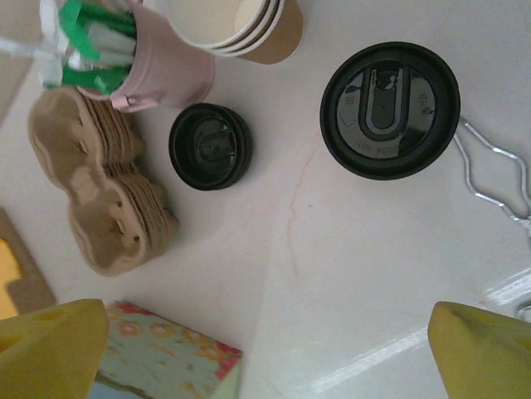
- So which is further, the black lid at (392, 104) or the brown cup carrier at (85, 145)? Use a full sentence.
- Of the black lid at (392, 104) and the brown cup carrier at (85, 145), the one sitting further away is the brown cup carrier.
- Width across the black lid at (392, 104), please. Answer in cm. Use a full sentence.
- Side to side, the width of the black lid at (392, 104) is about 8.7 cm.
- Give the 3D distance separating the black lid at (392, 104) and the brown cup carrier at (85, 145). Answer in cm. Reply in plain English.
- Straight-line distance, the black lid at (392, 104) to the brown cup carrier at (85, 145): 35.8 cm.
